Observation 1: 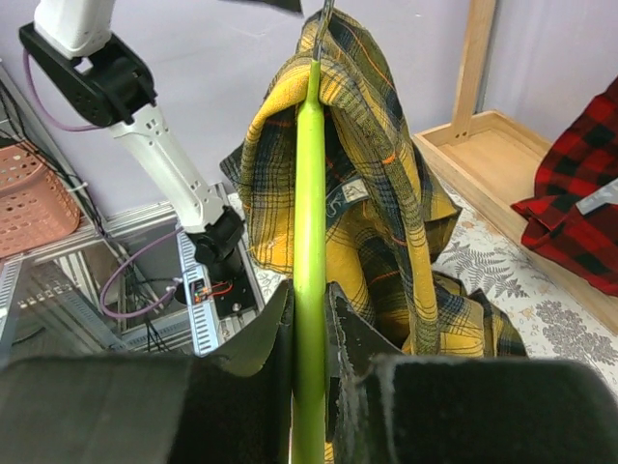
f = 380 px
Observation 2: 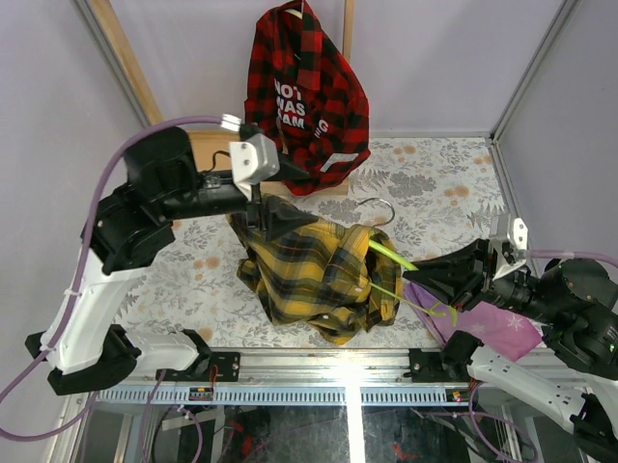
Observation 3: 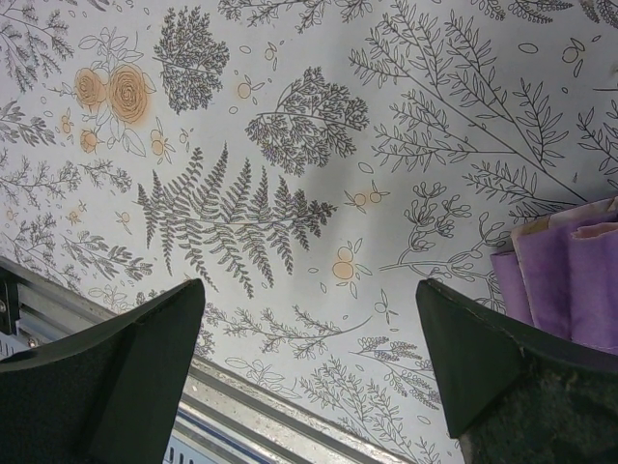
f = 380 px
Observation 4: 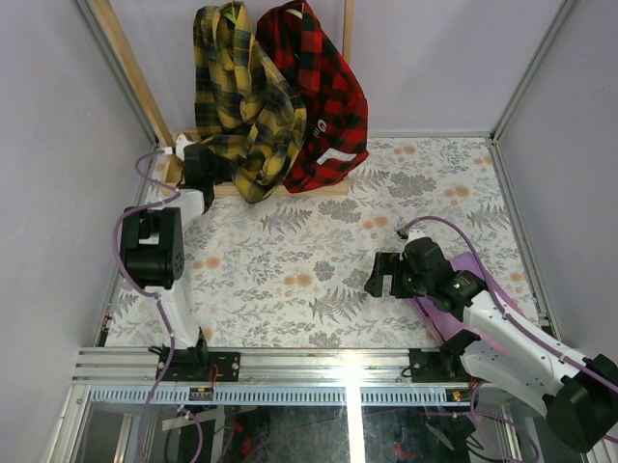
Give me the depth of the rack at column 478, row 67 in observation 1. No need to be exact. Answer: 812mm
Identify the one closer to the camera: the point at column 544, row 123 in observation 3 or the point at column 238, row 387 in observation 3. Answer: The point at column 544, row 123 in observation 3
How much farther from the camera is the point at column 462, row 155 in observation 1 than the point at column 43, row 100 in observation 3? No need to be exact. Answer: 601mm
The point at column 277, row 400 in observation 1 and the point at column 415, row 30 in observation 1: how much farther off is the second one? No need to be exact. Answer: 791mm
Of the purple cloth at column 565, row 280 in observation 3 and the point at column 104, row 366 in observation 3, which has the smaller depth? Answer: The point at column 104, row 366 in observation 3
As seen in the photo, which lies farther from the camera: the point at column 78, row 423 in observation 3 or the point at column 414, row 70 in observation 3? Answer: The point at column 414, row 70 in observation 3
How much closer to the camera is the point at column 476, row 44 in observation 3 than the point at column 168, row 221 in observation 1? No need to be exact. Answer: 714mm
